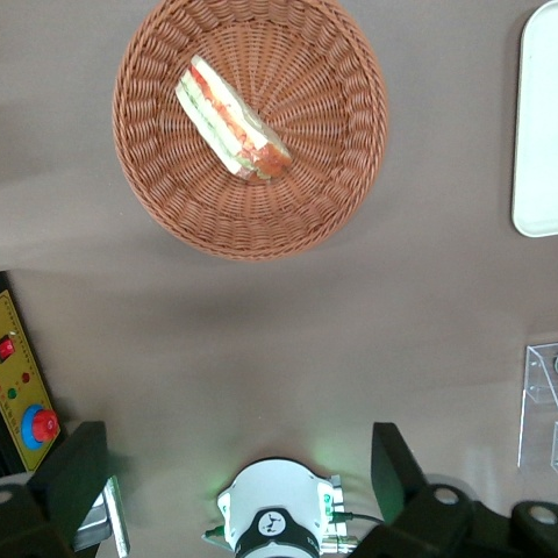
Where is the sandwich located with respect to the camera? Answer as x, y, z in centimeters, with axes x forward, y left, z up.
(42.1, 2.3, 12.6)
